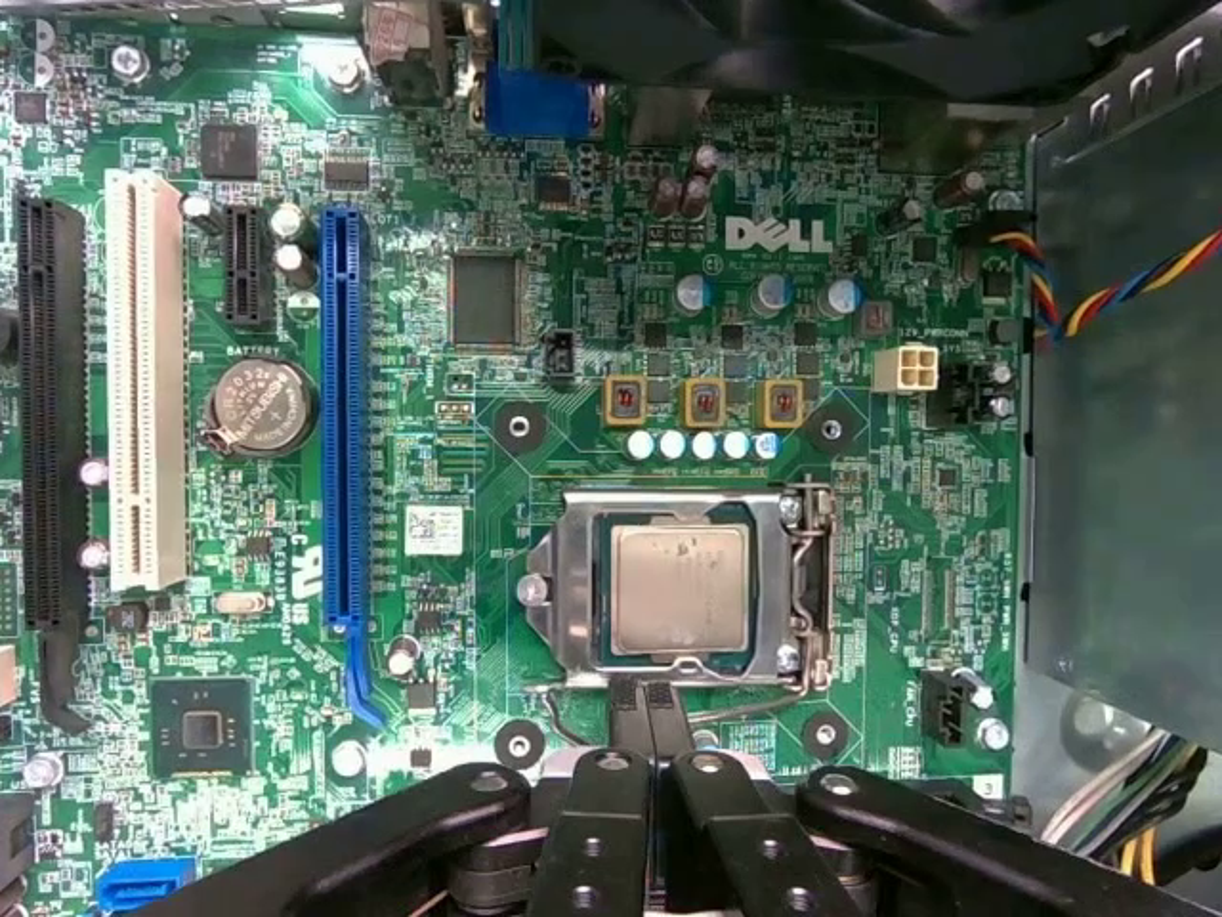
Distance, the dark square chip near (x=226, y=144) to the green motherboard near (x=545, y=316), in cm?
8.0
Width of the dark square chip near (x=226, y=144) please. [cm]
1.2
